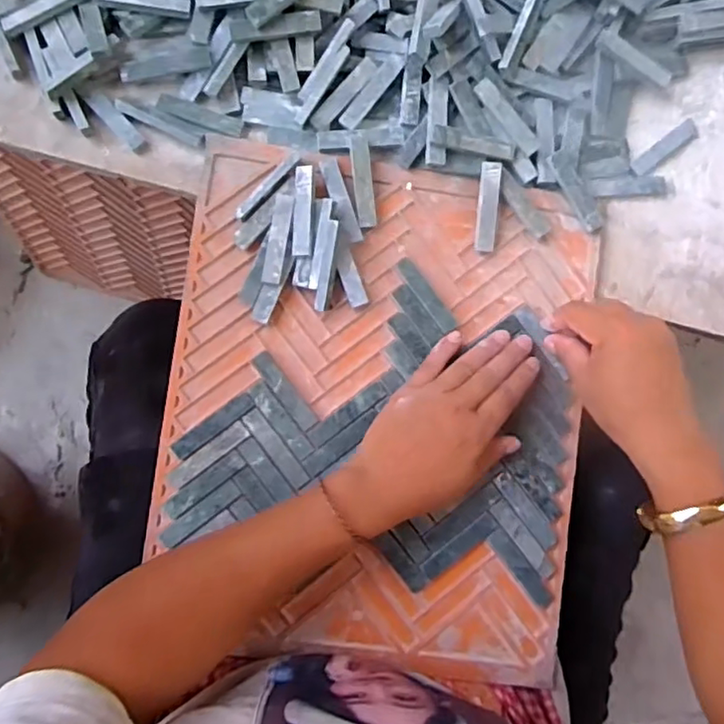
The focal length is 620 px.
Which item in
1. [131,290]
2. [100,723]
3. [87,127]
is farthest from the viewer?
[131,290]

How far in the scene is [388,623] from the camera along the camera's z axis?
1.424ft

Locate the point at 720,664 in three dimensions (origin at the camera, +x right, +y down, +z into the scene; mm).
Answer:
(214, 181, 370)

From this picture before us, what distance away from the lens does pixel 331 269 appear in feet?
1.425

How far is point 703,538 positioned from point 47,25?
53.0cm

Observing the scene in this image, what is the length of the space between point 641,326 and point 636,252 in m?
0.117

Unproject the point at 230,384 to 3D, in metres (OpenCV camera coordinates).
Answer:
(-0.093, 0.016, 0.437)

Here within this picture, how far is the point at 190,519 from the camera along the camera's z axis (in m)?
0.418

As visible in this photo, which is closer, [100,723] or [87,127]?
[100,723]

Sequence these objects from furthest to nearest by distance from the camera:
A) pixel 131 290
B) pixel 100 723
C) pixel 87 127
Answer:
1. pixel 131 290
2. pixel 87 127
3. pixel 100 723

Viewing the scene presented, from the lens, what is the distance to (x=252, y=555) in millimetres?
349

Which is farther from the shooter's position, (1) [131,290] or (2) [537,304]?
(1) [131,290]

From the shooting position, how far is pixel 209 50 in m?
0.432

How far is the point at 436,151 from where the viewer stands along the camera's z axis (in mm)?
442

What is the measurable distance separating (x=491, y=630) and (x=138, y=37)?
485mm

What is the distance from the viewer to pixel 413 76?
1.469ft

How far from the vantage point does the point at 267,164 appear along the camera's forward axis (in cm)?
43.9

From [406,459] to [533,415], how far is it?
4.51 inches

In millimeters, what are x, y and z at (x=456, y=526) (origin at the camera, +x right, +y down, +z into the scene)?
(67, 116, 438)

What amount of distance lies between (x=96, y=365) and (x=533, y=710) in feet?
1.370

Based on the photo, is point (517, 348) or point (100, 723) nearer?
point (100, 723)

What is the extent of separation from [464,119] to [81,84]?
26.7cm

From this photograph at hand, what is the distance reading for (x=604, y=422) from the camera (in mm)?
390
